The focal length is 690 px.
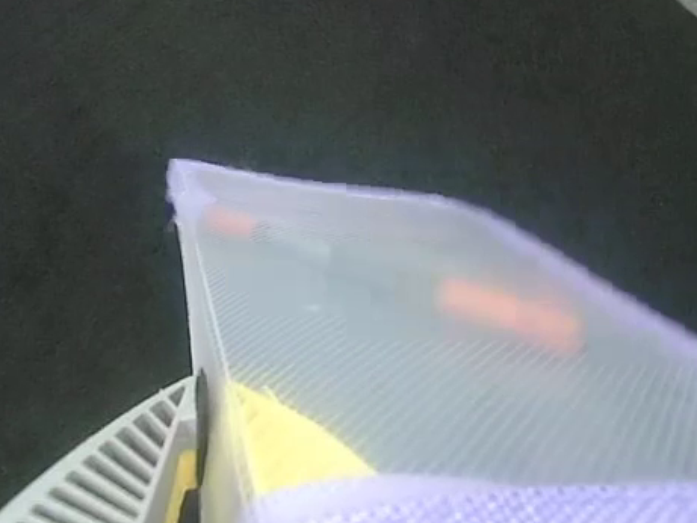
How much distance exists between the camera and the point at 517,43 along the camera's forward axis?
1.001 feet

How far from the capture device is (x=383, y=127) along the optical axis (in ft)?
0.927

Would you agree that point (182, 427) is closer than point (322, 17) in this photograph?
Yes

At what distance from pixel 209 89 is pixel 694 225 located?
8.22 inches

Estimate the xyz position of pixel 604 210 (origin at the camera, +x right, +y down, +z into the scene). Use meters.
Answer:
(0.105, -0.021, 0.297)

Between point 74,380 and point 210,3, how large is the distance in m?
0.156

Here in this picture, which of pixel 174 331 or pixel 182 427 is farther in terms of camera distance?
pixel 174 331

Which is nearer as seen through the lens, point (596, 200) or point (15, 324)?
point (15, 324)

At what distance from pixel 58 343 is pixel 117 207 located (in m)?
0.054

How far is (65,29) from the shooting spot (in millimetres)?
258

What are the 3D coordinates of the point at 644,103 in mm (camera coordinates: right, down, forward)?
(126, -68, 313)

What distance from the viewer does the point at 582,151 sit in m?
0.301

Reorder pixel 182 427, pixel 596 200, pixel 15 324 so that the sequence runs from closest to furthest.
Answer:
1. pixel 182 427
2. pixel 15 324
3. pixel 596 200

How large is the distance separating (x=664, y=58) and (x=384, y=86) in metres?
0.129

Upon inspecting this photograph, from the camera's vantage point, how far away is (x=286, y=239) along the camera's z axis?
239 millimetres

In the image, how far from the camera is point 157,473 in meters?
0.105

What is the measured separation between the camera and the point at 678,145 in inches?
12.29

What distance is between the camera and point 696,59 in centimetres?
32.4

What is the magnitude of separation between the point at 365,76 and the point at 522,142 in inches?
2.79

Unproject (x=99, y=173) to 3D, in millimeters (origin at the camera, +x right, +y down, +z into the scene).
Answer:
(-93, -33, 251)

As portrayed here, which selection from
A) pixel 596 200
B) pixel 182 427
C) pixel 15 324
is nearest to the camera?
pixel 182 427

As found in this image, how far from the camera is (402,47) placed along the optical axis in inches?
11.48

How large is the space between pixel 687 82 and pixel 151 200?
237mm
